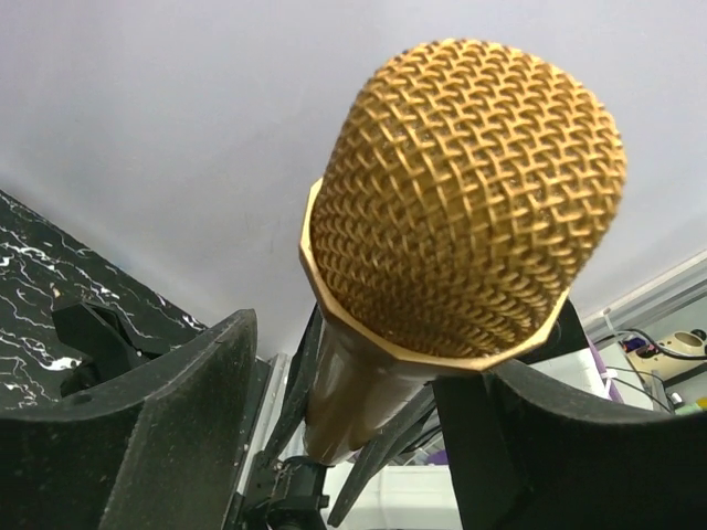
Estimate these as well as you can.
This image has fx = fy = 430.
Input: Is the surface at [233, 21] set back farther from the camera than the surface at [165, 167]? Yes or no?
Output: No.
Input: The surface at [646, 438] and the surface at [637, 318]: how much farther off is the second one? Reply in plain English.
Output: I'd say 22.9 in.
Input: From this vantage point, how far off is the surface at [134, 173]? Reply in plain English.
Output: Close to 22.9 in.
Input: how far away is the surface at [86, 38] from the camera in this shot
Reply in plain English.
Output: The depth is 19.6 in.
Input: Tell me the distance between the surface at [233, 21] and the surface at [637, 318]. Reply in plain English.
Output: The distance is about 26.4 in.
